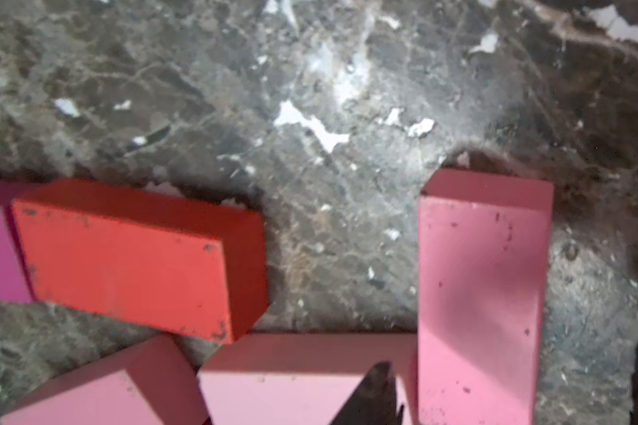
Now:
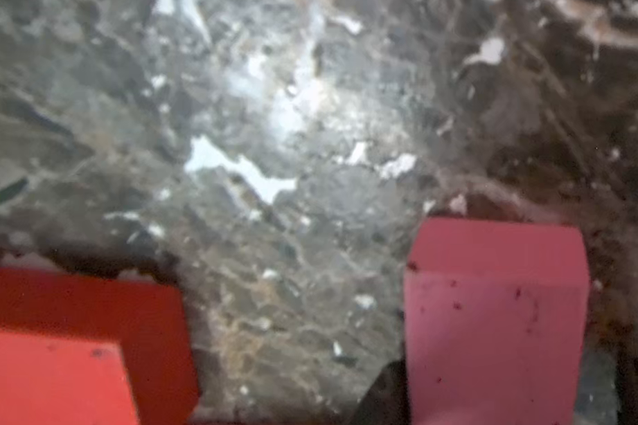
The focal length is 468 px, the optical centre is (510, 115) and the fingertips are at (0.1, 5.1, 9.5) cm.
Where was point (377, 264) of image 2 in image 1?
[402, 204]
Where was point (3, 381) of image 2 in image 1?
[144, 265]
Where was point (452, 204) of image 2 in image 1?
[458, 159]
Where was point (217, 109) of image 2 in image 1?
[299, 80]
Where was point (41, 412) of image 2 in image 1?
[165, 291]
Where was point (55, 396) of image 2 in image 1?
[176, 279]
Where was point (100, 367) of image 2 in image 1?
[208, 258]
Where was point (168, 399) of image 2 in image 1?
[248, 297]
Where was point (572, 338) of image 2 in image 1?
[538, 256]
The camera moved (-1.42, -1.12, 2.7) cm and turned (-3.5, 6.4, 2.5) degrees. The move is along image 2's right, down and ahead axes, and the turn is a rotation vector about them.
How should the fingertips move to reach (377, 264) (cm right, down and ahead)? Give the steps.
In image 1: (402, 204)
Lens distortion: small
Without the rotation = (402, 204) rotated by (3.5, -6.4, -2.5) degrees = (350, 183)
Parallax in y = 183 - 264 = -81 px
Pixels from centre = 183 - 115 = 68 px
Depth = (focal length * move down - pixels from centre * move ahead) / parallax = (468 * (-1.12) - 68 * 2.7) / (-81) = (-524.16 - 183.6) / (-81) = -707.76 / (-81) = 8.7 cm
Right of the camera: about -2.5 cm
Down from the camera: about 2.6 cm
Offset = (right, down, depth) - fingertips = (-2.5, 2.6, 8.7) - (0.1, 5.1, 9.5) = (-2.6, -2.5, -0.8) cm
Would closing now pinch that exact spot? no
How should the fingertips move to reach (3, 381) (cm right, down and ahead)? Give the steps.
In image 1: (144, 265)
Lens distortion: small
Without the rotation = (144, 265) rotated by (3.5, -6.4, -2.5) degrees = (67, 265)
Parallax in y = 265 - 381 = -116 px
Pixels from centre = 265 - 115 = 150 px
Depth = (focal length * move down - pixels from centre * move ahead) / parallax = (468 * (-1.12) - 150 * 2.7) / (-116) = (-524.16 - 405) / (-116) = -929.16 / (-116) = 8.0 cm
Right of the camera: about -8.7 cm
Down from the camera: about 4.2 cm
Offset = (right, down, depth) - fingertips = (-8.7, 4.2, 8.0) - (0.1, 5.1, 9.5) = (-8.8, -0.9, -1.5) cm
Would closing now pinch that exact spot? no
